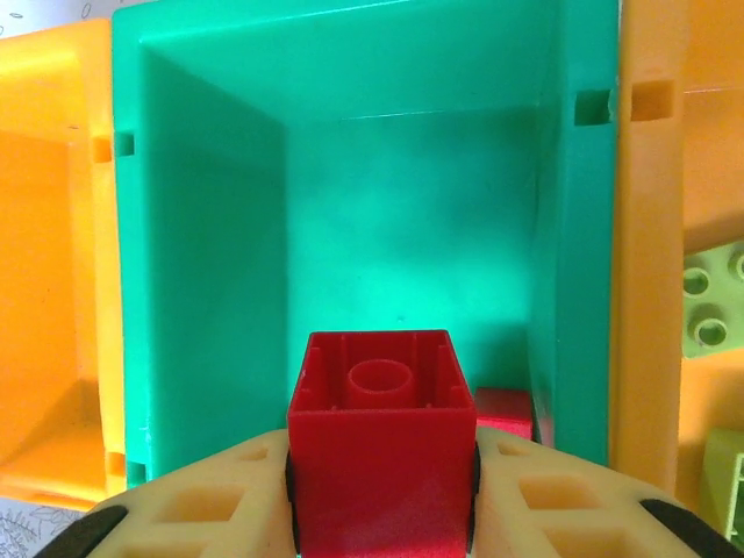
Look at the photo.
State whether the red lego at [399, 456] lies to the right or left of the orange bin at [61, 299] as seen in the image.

right

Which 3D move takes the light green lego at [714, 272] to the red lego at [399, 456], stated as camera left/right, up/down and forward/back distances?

left by 9.9 cm; down by 3.2 cm; back by 6.0 cm

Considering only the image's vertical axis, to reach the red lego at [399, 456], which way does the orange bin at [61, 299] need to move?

down

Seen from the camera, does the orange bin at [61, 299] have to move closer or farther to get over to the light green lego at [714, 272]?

closer

